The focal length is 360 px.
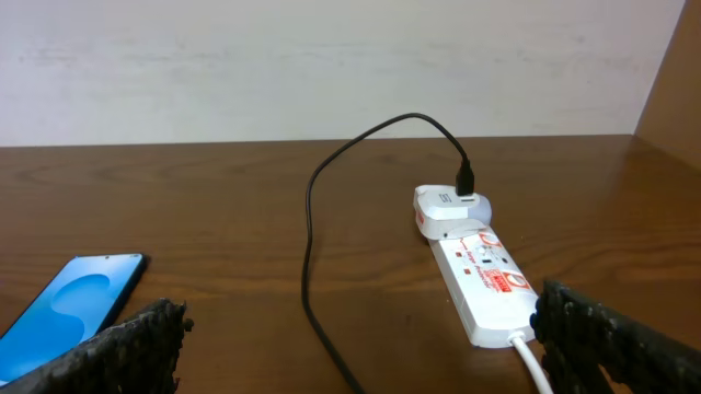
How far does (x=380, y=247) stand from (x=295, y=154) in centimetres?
25.7

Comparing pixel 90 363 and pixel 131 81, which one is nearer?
pixel 90 363

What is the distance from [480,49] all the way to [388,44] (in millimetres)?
146

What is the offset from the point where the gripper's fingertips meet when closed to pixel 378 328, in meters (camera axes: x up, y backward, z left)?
(-0.074, -0.194, -0.026)

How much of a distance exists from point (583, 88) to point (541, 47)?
11.1cm

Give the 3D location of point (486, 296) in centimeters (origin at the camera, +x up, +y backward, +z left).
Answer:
(-8.1, -28.5, -11.2)

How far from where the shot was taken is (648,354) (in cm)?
5.9

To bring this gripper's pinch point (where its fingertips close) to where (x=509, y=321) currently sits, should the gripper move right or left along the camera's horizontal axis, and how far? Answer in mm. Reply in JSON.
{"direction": "right", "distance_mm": 122}

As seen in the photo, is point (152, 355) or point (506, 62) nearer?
point (152, 355)

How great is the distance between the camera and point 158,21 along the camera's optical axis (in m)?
0.514

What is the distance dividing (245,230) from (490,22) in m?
0.467

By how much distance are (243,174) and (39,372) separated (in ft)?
1.536

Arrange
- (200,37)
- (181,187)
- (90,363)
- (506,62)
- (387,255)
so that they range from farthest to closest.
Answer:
1. (506,62)
2. (200,37)
3. (181,187)
4. (387,255)
5. (90,363)

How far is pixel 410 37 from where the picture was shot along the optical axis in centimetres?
54.0

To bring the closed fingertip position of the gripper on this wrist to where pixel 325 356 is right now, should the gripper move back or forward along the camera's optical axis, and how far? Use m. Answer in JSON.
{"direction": "forward", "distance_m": 0.174}

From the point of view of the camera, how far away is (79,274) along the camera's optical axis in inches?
13.07

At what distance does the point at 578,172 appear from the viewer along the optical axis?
0.519 meters

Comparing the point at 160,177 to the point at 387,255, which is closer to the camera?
the point at 387,255

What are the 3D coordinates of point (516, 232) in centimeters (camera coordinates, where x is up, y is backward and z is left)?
(-4.2, -39.6, -18.9)

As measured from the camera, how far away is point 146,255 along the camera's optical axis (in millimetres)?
367

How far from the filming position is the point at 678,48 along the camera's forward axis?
1.810 feet

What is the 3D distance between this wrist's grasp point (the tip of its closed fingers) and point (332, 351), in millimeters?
196

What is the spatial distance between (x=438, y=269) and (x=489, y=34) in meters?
0.397

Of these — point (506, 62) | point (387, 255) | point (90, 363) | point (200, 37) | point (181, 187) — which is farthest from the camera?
point (506, 62)

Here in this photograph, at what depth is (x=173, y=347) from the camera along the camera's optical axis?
0.097m

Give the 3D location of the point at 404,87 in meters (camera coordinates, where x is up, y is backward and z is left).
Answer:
(0.176, -0.578, -0.094)

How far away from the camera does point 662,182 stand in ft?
1.621
